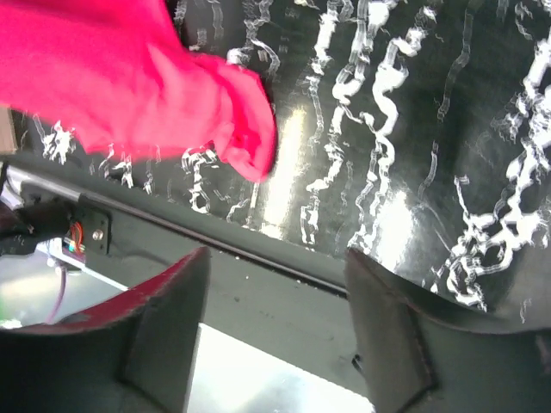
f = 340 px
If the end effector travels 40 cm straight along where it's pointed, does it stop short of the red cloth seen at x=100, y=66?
No

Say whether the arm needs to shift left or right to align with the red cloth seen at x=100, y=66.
left

